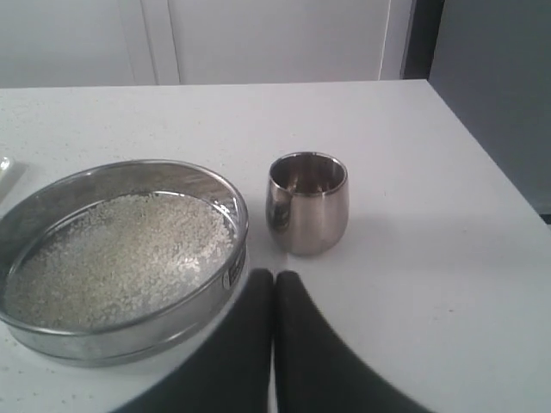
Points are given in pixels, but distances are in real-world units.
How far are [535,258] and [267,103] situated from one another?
16.47 inches

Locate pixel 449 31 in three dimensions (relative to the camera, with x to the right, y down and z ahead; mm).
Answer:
(345, -307, 843)

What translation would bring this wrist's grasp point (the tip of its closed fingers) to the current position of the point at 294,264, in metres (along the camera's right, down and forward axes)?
(0.018, 0.036, 0.252)

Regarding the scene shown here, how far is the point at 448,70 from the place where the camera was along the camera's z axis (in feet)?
2.916

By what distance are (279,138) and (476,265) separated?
29.0 centimetres

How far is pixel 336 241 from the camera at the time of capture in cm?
38.3

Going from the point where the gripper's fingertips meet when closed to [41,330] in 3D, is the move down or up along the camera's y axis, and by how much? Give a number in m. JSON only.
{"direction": "down", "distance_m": 0.057}

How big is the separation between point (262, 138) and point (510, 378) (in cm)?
38.5

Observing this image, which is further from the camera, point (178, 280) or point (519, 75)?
point (519, 75)

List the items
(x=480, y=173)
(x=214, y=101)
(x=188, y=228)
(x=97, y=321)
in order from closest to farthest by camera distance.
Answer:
1. (x=97, y=321)
2. (x=188, y=228)
3. (x=480, y=173)
4. (x=214, y=101)

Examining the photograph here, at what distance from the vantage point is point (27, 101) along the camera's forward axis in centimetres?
69.2

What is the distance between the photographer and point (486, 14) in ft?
2.721

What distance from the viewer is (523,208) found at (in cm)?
42.6

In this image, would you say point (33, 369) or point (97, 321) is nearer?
point (33, 369)

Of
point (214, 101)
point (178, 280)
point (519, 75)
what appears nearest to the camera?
point (178, 280)

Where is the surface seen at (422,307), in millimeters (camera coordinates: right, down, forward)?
(114, 93, 330)

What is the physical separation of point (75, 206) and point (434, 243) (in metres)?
0.349

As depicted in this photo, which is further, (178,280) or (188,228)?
(188,228)

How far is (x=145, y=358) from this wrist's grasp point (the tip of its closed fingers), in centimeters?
22.2

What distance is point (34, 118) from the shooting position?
2.094ft

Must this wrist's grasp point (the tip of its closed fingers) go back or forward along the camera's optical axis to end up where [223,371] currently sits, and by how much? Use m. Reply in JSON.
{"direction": "back", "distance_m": 0.051}

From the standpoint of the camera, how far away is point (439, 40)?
0.844m

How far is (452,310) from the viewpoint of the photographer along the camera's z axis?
327mm

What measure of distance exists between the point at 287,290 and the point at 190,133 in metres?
0.505

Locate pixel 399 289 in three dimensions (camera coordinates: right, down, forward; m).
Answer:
(0.102, 0.083, 0.345)

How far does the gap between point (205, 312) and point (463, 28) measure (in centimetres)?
78.8

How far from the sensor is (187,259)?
382mm
